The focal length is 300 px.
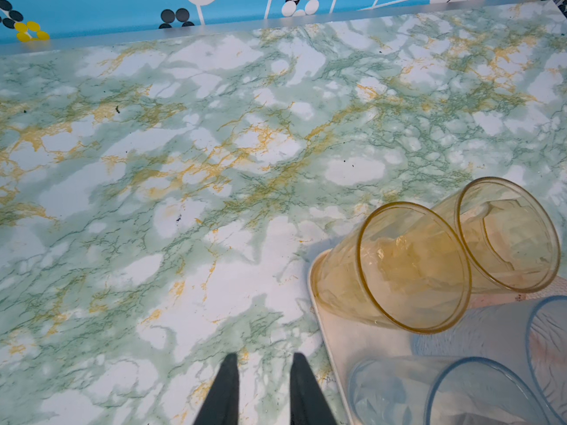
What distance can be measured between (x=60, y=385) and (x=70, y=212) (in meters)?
0.16

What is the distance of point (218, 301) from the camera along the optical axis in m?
0.31

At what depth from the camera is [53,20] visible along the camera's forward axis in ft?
1.21

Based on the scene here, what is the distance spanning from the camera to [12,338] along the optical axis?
0.26m

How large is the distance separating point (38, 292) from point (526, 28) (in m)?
0.84

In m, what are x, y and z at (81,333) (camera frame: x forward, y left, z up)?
(0.276, 0.195, -0.108)

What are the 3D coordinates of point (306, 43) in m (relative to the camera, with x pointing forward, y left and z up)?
(0.448, -0.034, 0.244)

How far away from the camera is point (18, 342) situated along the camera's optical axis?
263mm

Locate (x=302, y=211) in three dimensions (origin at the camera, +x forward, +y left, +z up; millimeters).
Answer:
(362, -22, 2)

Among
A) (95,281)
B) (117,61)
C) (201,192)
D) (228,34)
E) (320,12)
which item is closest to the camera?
(95,281)

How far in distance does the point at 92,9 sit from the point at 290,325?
0.46 metres

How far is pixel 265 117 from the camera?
0.39 metres

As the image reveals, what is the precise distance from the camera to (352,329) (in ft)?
1.07

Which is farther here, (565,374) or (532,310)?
(565,374)

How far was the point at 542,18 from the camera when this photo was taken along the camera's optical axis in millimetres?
587

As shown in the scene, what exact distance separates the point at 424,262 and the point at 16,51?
529mm

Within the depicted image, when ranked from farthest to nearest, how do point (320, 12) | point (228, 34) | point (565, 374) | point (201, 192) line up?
point (320, 12) → point (228, 34) → point (201, 192) → point (565, 374)

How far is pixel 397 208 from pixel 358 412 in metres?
0.18

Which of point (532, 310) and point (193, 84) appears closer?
point (532, 310)

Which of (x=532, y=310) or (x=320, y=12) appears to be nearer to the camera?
(x=532, y=310)

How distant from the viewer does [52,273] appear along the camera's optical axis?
285mm

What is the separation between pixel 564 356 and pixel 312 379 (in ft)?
0.92

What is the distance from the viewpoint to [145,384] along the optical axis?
0.904 ft
